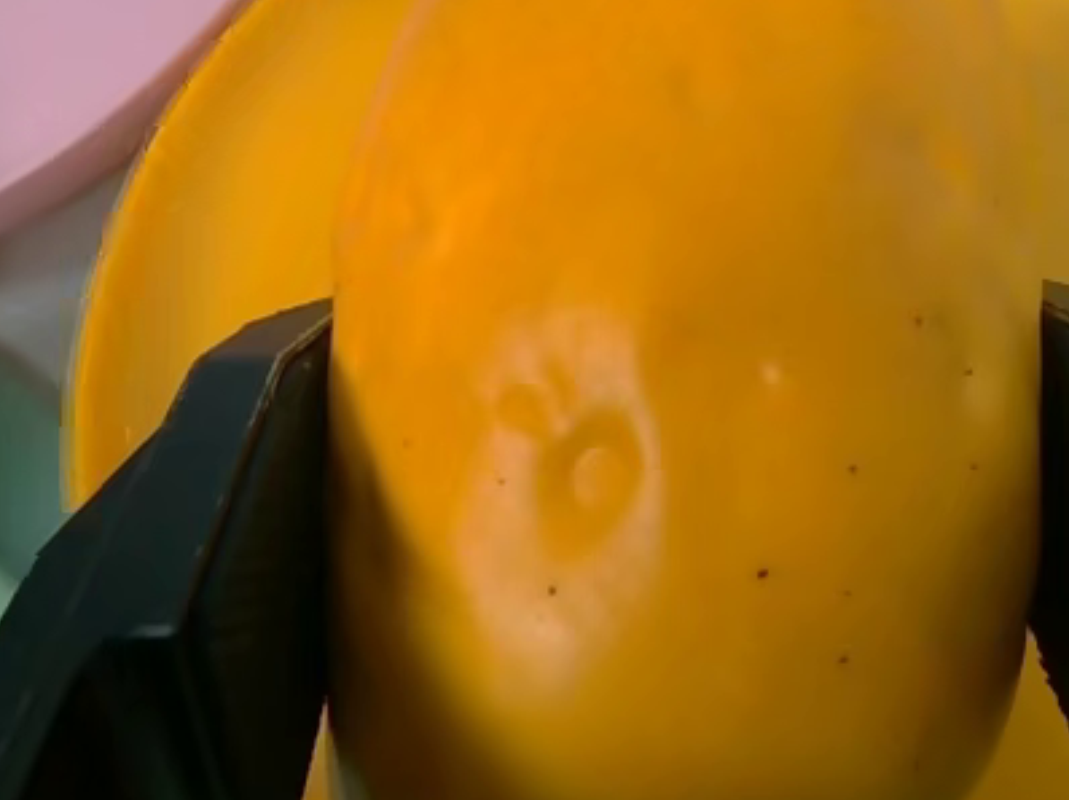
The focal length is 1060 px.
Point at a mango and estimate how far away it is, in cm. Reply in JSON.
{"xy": [686, 374], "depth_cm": 6.6}
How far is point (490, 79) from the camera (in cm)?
7.6
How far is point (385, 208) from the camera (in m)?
0.077
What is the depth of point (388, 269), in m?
0.075
